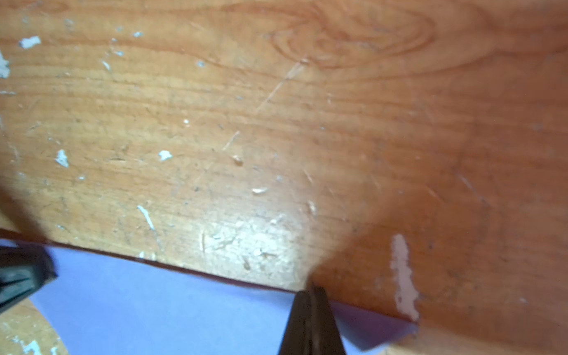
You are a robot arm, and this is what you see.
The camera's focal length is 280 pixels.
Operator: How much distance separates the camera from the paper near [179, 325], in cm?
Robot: 12.4
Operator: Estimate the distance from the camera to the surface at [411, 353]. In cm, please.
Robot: 9.4
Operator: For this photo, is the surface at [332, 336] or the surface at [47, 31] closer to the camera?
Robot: surface at [332, 336]
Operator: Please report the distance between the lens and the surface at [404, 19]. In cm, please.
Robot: 6.7
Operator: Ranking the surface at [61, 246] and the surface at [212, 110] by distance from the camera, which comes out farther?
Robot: surface at [61, 246]
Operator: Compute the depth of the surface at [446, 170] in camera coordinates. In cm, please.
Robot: 7.5
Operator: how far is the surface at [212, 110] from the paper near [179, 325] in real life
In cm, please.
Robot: 8.5
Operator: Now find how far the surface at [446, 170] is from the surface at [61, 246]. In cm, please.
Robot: 15.7
